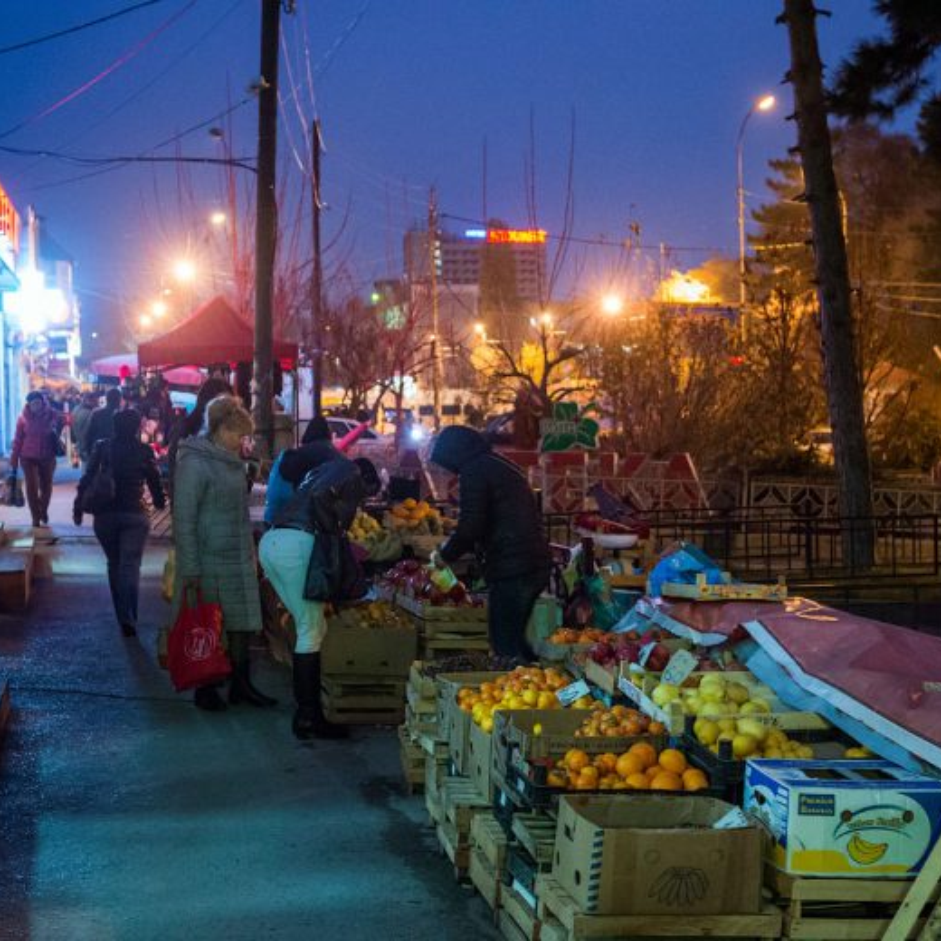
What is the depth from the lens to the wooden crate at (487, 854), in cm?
571.3
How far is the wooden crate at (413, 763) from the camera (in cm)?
744.9
